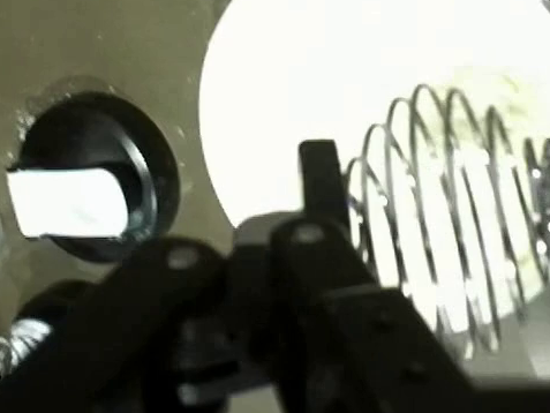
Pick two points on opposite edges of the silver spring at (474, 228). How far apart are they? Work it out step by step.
True span ≈ 9.0 cm
Edge pixels: (369, 129), (539, 289)
Span in the image = sqrt((539 - 369)^2 + (289 - 129)^2) = 233 px
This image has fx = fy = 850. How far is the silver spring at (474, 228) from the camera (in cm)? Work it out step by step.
Depth = focal length * true span / span in the image = 850 * 9.0 / 233 = 32.8 cm
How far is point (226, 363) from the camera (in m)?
0.117
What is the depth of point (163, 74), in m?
0.452
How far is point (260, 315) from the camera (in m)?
0.117
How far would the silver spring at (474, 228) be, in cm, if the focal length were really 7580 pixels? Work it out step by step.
Depth = focal length * true span / span in the image = 7580 * 9.0 / 233 = 292.8 cm
